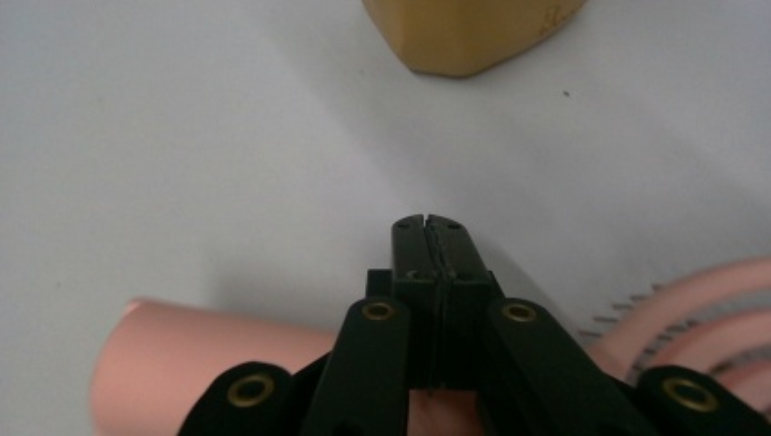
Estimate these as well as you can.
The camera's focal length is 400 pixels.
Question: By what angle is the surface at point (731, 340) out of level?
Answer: 8 deg

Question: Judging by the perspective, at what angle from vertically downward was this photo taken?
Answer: 21 deg

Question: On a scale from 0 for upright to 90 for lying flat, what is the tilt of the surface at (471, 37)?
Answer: 1 deg

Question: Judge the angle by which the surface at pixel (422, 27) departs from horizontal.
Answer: 90 deg

